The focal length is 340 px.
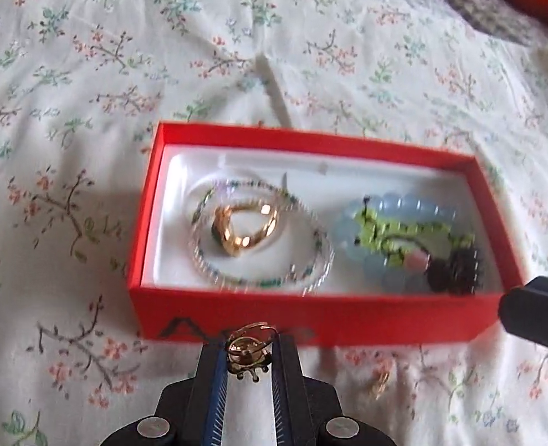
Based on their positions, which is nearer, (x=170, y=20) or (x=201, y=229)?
(x=201, y=229)

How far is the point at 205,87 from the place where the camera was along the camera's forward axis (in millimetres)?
325

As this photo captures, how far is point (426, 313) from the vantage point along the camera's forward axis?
167 mm

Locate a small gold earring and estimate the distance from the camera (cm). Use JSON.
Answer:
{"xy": [379, 385], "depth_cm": 18.5}

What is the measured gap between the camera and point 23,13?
0.32 metres

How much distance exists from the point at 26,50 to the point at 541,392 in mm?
510

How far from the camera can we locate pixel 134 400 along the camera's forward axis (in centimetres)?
16.3

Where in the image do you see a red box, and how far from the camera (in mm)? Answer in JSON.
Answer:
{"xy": [308, 323], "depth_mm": 169}

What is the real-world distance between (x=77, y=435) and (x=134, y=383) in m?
0.04

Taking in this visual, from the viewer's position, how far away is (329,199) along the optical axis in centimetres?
20.7

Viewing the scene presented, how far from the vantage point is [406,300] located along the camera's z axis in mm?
156

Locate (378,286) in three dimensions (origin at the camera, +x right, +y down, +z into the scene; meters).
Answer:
(0.047, 0.028, 0.179)

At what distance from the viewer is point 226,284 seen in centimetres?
17.0

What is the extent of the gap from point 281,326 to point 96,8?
356 millimetres

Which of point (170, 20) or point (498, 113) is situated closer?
point (170, 20)

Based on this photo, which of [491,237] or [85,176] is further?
[85,176]

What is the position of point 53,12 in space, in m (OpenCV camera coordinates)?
(-0.218, -0.215, 0.327)

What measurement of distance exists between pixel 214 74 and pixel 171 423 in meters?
0.32

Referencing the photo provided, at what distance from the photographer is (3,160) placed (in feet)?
0.73

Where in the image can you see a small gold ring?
(247, 351)

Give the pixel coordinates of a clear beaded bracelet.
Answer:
(311, 270)
